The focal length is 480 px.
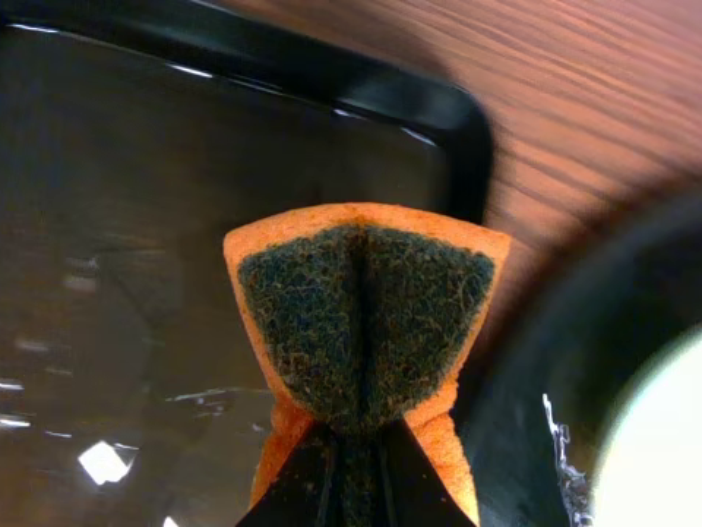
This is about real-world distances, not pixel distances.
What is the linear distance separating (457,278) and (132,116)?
141 mm

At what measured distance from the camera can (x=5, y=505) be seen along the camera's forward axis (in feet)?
0.547

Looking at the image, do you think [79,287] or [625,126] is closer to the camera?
[79,287]

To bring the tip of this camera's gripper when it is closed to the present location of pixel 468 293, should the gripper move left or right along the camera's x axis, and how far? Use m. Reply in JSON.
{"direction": "right", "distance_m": 0.022}

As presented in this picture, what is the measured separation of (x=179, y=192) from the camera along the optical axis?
7.03 inches

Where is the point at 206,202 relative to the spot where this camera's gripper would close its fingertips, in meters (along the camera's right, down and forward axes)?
(-0.055, -0.057, 0.086)

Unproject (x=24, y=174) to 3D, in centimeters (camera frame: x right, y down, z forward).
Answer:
(-11.3, -3.1, 16.4)

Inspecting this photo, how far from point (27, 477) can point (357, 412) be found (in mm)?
153

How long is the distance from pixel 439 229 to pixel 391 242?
0.010 m

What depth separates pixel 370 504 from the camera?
7.9cm

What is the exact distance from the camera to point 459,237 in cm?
9.3

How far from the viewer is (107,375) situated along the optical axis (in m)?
0.174

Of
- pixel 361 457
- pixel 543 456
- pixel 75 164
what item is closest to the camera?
pixel 361 457

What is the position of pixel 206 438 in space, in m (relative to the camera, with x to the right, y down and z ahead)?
(-0.056, 0.068, 0.185)

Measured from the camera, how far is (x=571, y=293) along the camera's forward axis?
213mm

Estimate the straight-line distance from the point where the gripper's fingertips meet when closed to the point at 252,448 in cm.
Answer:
11.0

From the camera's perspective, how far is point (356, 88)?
0.180 metres

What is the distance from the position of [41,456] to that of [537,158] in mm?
238

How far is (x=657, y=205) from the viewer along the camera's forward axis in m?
0.244

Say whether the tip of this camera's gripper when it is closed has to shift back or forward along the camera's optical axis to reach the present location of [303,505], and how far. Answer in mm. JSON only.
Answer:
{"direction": "back", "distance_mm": 34}

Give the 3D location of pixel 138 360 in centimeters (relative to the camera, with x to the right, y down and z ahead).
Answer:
(-7.9, 3.6, 17.7)

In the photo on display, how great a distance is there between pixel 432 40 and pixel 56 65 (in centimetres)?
14.7

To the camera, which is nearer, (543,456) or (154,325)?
(154,325)

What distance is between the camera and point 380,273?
0.297ft

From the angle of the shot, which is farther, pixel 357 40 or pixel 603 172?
pixel 603 172

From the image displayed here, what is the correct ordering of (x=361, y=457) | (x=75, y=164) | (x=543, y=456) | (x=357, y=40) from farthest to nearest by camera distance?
(x=543, y=456) → (x=357, y=40) → (x=75, y=164) → (x=361, y=457)

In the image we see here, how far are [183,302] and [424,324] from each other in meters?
0.120
